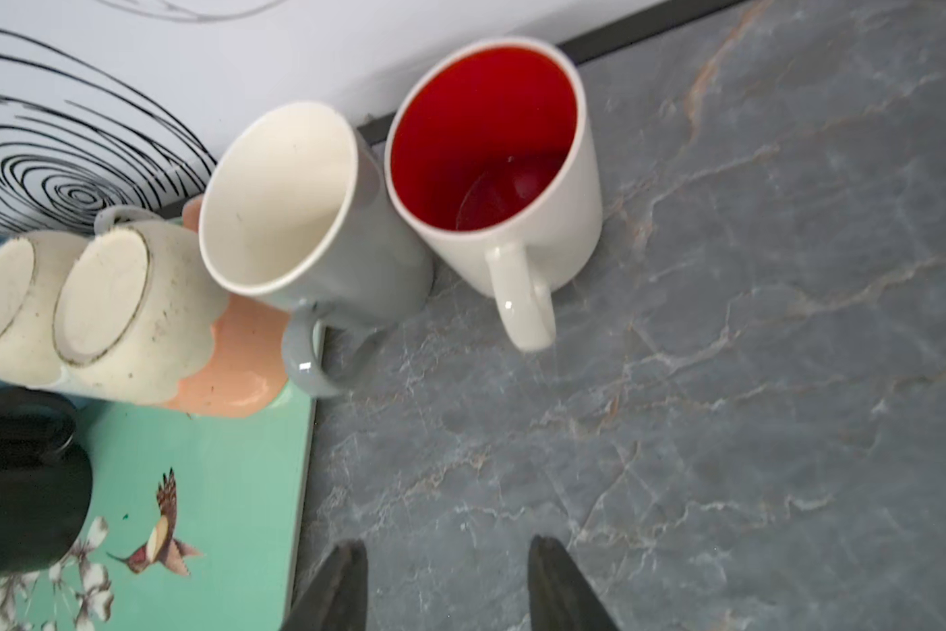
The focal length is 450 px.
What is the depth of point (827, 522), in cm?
16.6
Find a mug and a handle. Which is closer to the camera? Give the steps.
Mug: pixel (309, 210), depth: about 22.7 cm
Handle: pixel (521, 289), depth: about 16.9 cm
Depths: 16.9 < 22.7
Answer: handle
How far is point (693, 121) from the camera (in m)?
0.229
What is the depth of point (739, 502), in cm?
17.8
